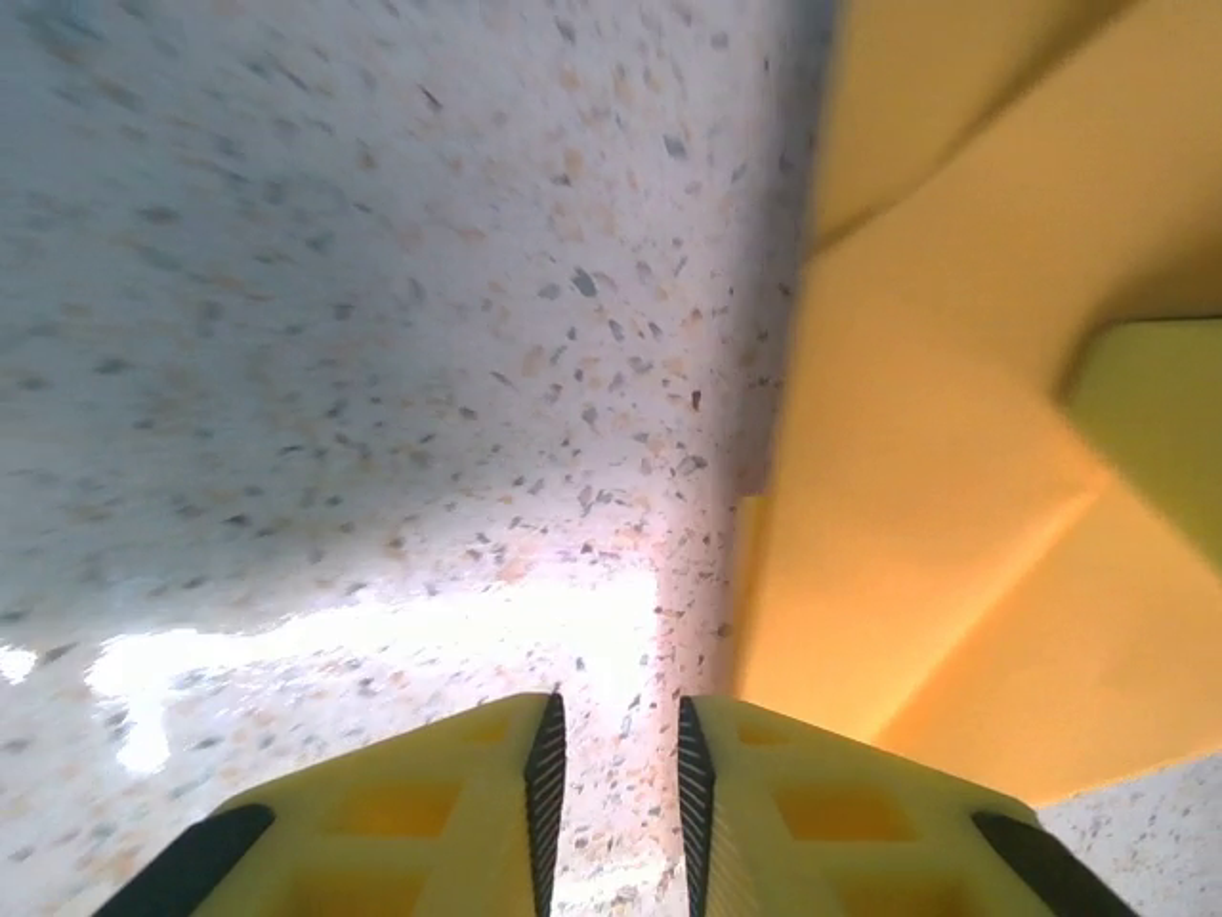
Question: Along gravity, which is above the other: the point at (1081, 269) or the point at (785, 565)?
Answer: The point at (1081, 269) is higher.

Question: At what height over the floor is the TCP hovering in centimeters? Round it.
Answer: The tips are 4 cm up.

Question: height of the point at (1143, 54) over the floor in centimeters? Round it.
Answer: Its height is 5 cm.

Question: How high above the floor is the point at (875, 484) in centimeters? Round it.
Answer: It's 2 cm up.

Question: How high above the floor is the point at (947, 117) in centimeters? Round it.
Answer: Its height is 3 cm.

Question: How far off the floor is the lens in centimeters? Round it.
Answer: The camera is at 12 cm.

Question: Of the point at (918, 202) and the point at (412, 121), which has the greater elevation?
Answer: The point at (918, 202) is higher.

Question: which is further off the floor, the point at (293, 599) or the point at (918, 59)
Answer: It's the point at (918, 59).

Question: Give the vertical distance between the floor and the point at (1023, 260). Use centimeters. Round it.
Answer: Its height is 4 cm.

